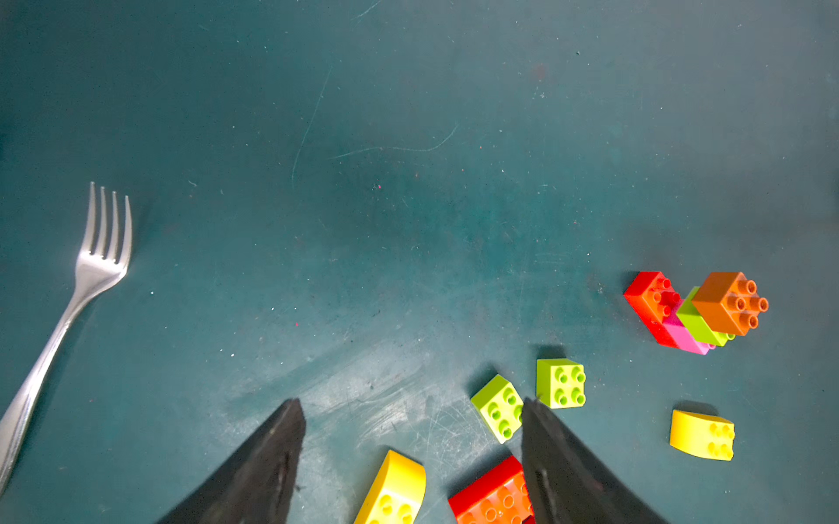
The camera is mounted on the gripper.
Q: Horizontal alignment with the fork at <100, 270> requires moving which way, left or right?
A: left
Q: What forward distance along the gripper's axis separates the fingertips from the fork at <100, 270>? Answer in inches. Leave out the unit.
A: 3.8
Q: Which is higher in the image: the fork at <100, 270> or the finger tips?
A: the fork at <100, 270>
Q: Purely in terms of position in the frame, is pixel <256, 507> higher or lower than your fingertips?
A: lower
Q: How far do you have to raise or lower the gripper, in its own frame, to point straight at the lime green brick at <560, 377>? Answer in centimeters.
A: 10.5 down
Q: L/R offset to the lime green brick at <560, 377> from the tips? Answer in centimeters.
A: 11.9 right
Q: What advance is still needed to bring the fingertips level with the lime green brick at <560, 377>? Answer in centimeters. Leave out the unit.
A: 11.0
